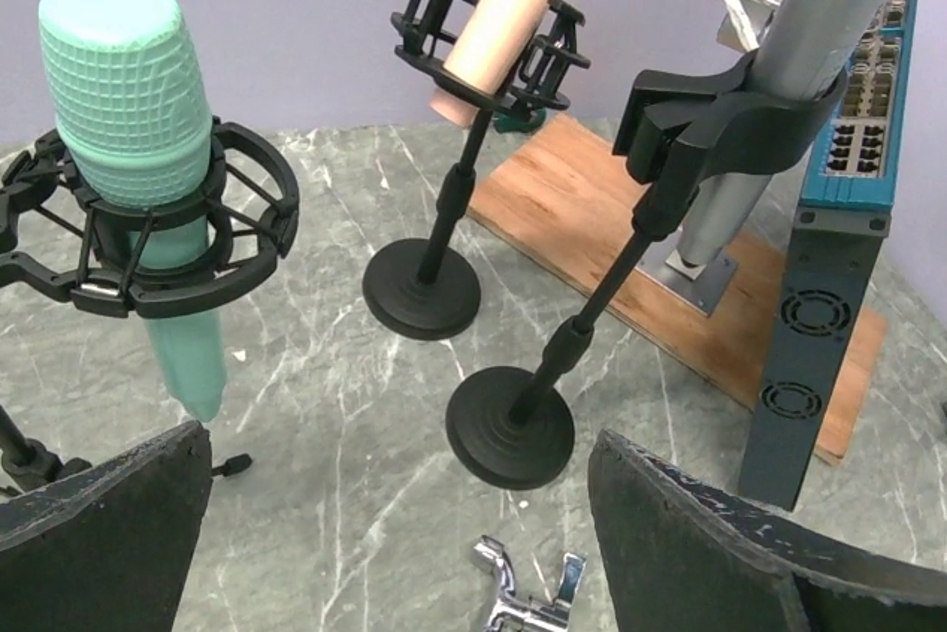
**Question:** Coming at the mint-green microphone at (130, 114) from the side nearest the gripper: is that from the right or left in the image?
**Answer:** right

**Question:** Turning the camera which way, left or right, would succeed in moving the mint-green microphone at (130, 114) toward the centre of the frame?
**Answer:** left

